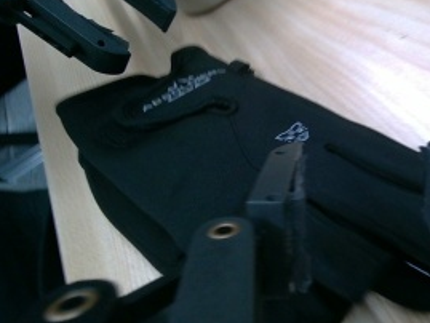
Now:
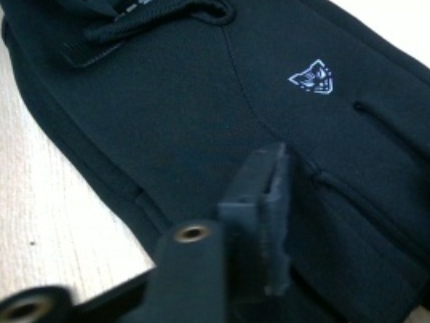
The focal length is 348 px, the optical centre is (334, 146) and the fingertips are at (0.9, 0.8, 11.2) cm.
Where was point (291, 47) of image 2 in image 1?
[277, 118]
